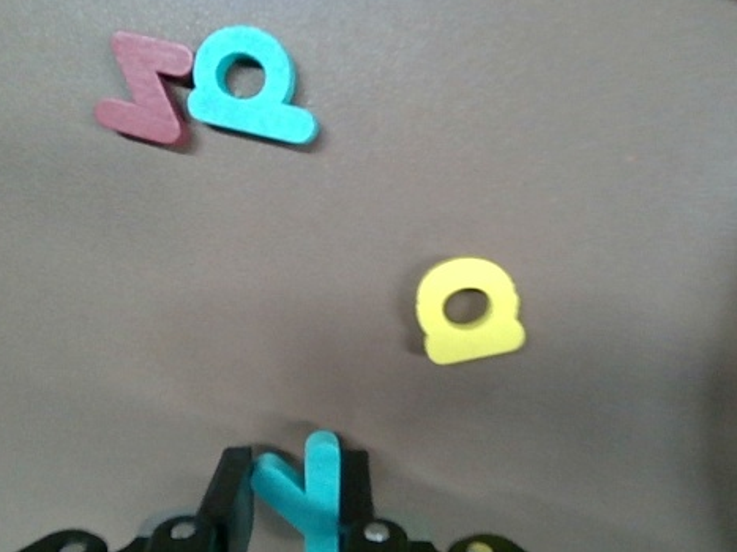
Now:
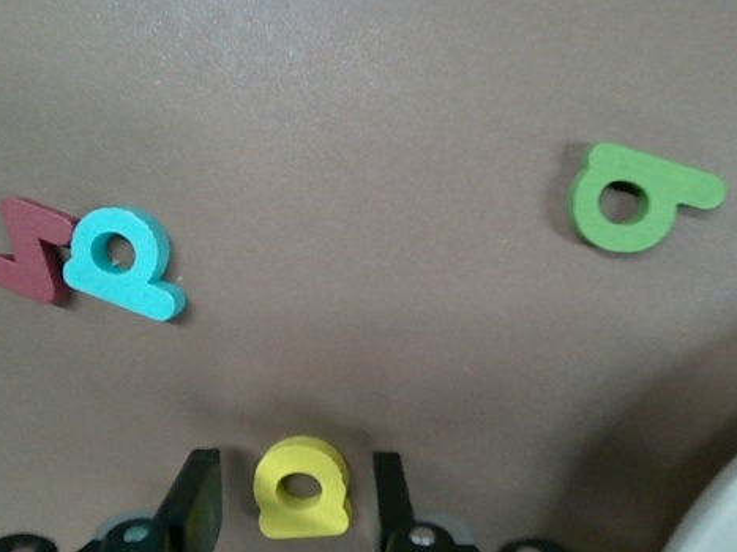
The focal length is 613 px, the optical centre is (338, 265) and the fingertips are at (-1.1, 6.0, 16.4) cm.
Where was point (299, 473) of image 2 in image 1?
[466, 289]
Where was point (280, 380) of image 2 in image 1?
[430, 200]
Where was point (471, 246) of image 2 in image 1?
[622, 24]
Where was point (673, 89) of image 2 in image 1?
out of view
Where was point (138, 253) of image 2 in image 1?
[268, 71]
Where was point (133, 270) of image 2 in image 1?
[264, 91]
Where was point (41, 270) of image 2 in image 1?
[162, 107]
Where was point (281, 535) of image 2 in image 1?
[452, 360]
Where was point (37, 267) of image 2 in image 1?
[156, 104]
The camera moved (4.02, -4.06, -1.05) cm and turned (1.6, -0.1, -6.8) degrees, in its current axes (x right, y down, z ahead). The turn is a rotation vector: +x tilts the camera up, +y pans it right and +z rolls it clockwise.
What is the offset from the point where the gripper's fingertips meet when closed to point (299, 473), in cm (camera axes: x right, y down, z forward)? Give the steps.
Match in image 1: (466, 289)
Lens distortion: small
With the camera's turn undone = (466, 289) rotated by (-1.6, 0.1, 6.8) degrees = (463, 321)
Disparity in x = 463 − 299 = 164 px
Pixels from centre = 463 − 338 = 125 px
Depth = (focal length × move right − pixels from centre × move ahead) ÷ disparity = (613 × 4.02 − 125 × (-1.05)) ÷ 164 = (2464.26 − (-131.25)) ÷ 164 = 2595.51 ÷ 164 = 15.8 cm
Right of the camera = (x − centre x) × depth ÷ focal length = (299 − 338) × 15.8 ÷ 613 = -1.0 cm
Down from the camera = (y − centre y) × depth ÷ focal length = (473 − 265) × 15.8 ÷ 613 = 5.4 cm
From the fingertips = (right, down, depth) − fingertips = (-1.0, 5.4, 15.8) − (-1.1, 6.0, 16.4) = (0.1, -0.6, -0.6) cm
Between the fingers? yes
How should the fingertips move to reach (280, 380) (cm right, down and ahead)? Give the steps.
Match in image 1: (430, 200)
Lens distortion: small
With the camera's turn undone = (430, 200) rotated by (-1.6, 0.1, 6.8) degrees = (437, 229)
Disparity in x = 437 − 280 = 157 px
Pixels from centre = 437 − 338 = 99 px
Depth = (focal length × move right − pixels from centre × move ahead) ÷ disparity = (613 × 4.02 − 99 × (-1.05)) ÷ 157 = (2464.26 − (-103.95)) ÷ 157 = 2568.21 ÷ 157 = 16.4 cm
Right of the camera = (x − centre x) × depth ÷ focal length = (280 − 338) × 16.4 ÷ 613 = -1.6 cm
Down from the camera = (y − centre y) × depth ÷ focal length = (380 − 265) × 16.4 ÷ 613 = 3.1 cm
From the fingertips = (right, down, depth) − fingertips = (-1.6, 3.1, 16.4) − (-1.1, 6.0, 16.4) = (-0.5, -2.9, 0.0) cm
Between the fingers? no
